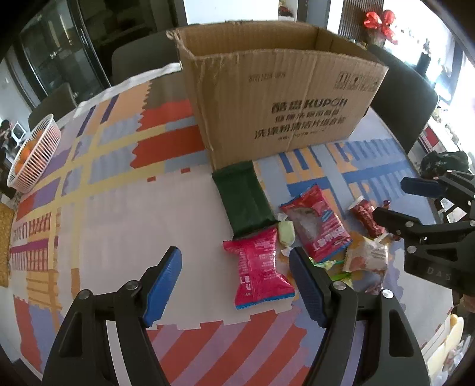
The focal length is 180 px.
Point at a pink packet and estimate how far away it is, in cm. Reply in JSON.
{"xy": [258, 273], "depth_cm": 15.0}
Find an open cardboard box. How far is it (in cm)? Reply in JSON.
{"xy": [276, 113], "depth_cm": 16.2}
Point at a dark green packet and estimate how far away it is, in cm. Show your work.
Pixel: (243, 202)
Edges: (223, 205), (263, 191)
Size in the image = √((263 - 223)² + (205 - 191)²) = 42 px
True size ≈ 4.8 cm
Distance from the camera = focal length · true size / size in the image = 180 · 4.8 / 42 = 20.6 cm
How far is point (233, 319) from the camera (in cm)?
15.7
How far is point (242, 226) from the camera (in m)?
0.189
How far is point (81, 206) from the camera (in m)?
0.221
